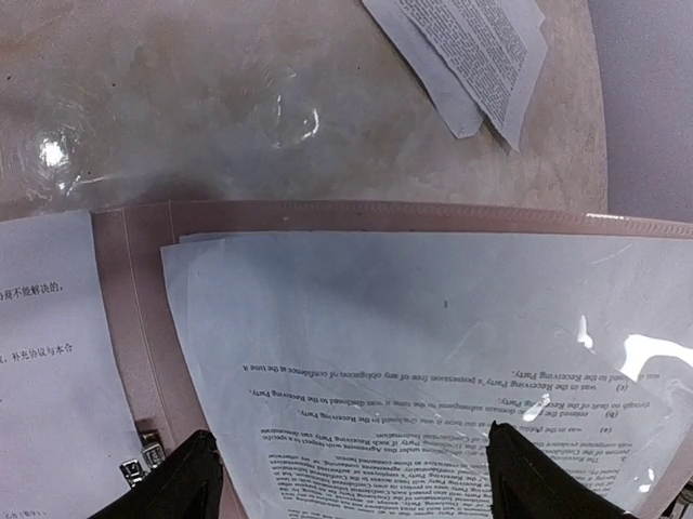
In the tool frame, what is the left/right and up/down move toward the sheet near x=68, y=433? Move 0.129 m left and 0.042 m down.
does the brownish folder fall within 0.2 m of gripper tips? Yes.
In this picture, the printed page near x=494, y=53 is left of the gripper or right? It's right for the printed page near x=494, y=53.
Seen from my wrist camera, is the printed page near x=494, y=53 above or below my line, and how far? Approximately 0.121 m up.
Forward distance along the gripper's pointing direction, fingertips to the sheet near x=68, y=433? Roughly 0.021 m.
